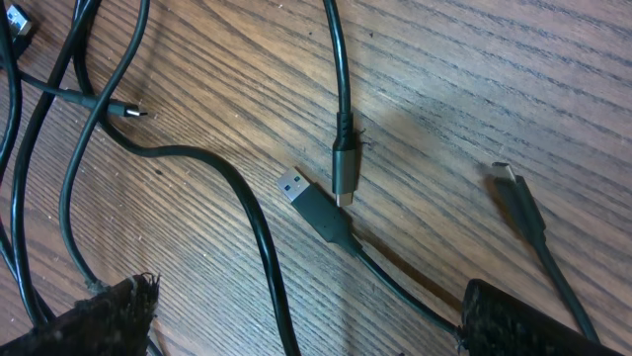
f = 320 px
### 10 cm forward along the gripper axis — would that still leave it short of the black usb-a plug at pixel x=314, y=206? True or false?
False.

